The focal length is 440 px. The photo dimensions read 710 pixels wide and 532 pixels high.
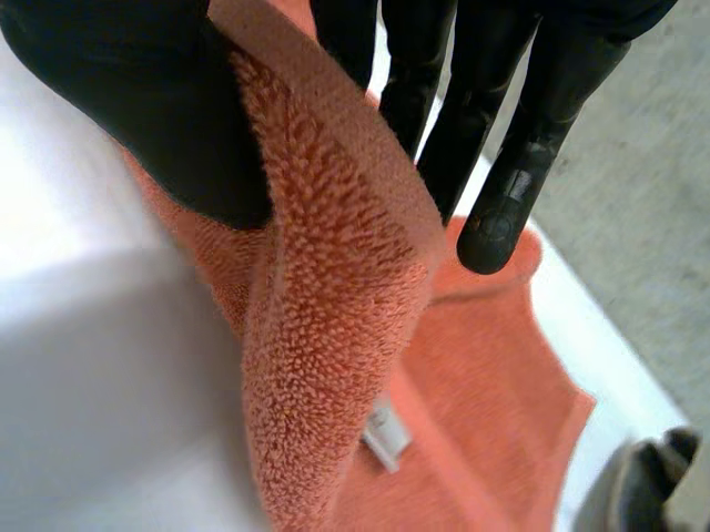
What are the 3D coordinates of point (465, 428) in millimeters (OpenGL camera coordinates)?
(64, -93, -245)

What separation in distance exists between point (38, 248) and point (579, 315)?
0.52m

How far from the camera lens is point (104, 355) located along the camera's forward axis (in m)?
0.15

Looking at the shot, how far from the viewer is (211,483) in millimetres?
145

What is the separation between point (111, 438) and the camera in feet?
0.44

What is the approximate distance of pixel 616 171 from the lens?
54.4 cm

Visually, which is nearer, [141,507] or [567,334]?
[141,507]

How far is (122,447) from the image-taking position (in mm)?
134

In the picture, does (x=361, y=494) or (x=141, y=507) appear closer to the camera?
(x=141, y=507)

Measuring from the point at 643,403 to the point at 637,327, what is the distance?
124 millimetres

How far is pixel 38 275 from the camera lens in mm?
147

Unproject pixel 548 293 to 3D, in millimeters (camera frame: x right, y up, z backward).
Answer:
(215, -33, -473)

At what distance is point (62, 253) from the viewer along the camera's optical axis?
15.6 cm

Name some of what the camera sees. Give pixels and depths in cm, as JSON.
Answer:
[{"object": "small white label", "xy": [385, 436], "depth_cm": 20.1}]

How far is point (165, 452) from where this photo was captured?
14.1cm

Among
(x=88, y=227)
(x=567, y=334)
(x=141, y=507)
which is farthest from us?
(x=567, y=334)

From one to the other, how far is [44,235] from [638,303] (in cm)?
63.3

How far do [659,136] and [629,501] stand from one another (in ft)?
1.41
